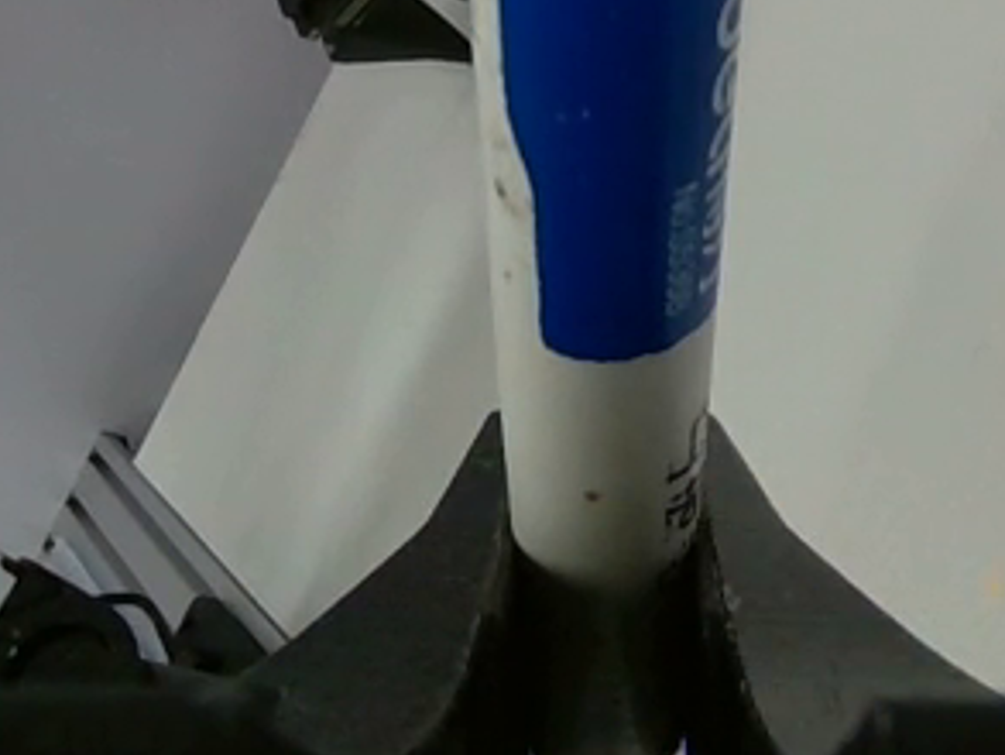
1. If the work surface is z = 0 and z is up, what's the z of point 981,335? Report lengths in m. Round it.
Point 981,335 is 0.00 m above the work surface.
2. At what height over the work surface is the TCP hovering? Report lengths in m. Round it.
The tool tip's height over the work surface is 0.24 m.
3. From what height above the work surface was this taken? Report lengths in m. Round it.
The lens's height over the work surface is 0.34 m.
